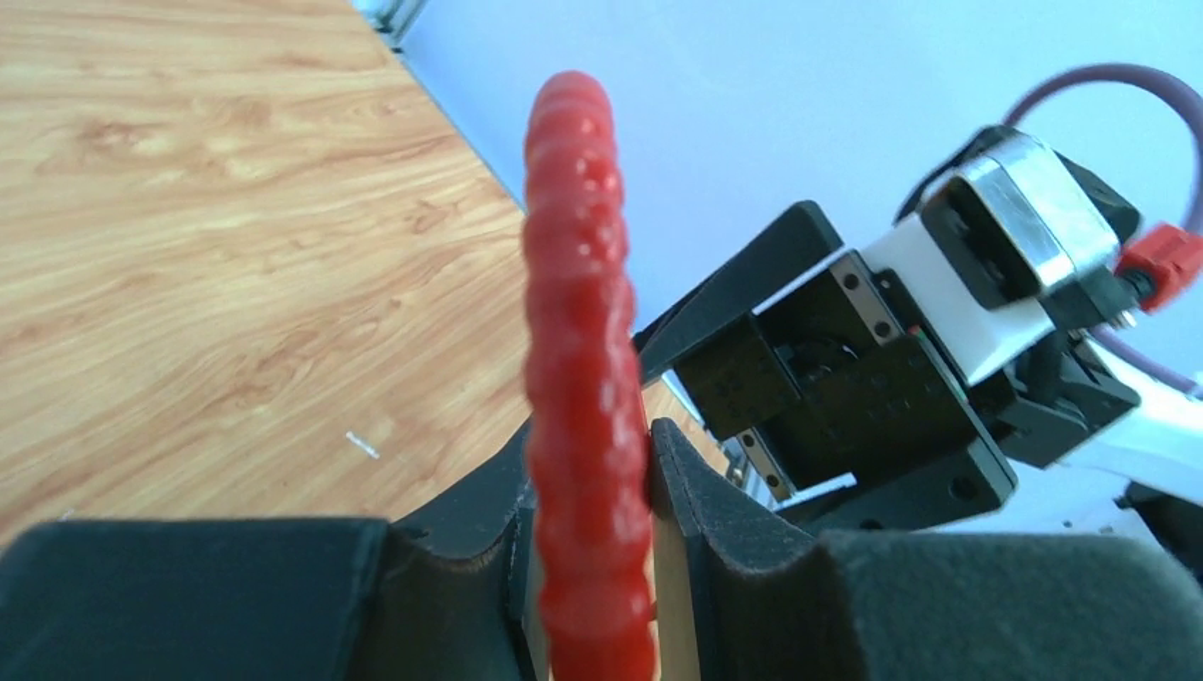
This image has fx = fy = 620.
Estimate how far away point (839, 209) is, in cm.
69.2
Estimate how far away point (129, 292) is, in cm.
35.1
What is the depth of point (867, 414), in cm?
22.0
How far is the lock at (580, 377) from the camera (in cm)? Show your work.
Real size ≈ 1.9 cm
Edge pixels: (523, 381), (641, 374)
Apparent size = √((641 − 523)² + (381 − 374)²) = 118 px
Depth = focal length × real size / apparent size = 620 × 1.9 / 118 = 10.0 cm
